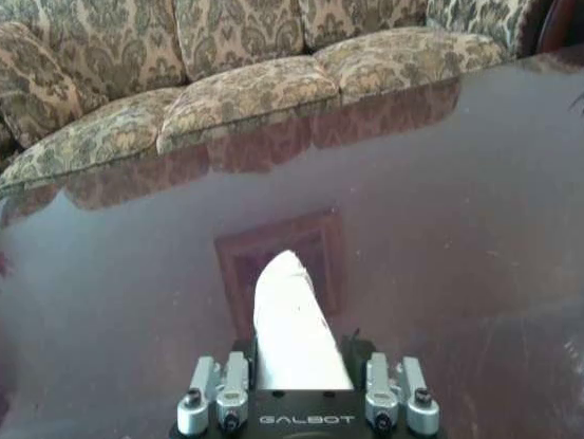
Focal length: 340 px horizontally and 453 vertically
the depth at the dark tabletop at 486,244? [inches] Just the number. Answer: 13
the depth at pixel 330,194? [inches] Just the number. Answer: 18
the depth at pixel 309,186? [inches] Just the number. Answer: 19
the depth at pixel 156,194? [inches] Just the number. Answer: 22
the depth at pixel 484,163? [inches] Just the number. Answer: 18
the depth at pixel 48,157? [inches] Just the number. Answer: 41
